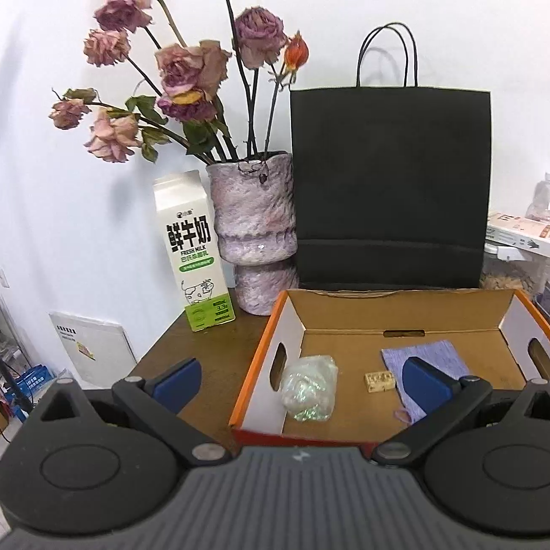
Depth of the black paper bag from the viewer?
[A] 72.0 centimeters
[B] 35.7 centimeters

B

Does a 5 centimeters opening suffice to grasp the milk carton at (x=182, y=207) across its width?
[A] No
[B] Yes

A

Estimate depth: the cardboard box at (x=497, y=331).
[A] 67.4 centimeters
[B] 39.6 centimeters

B

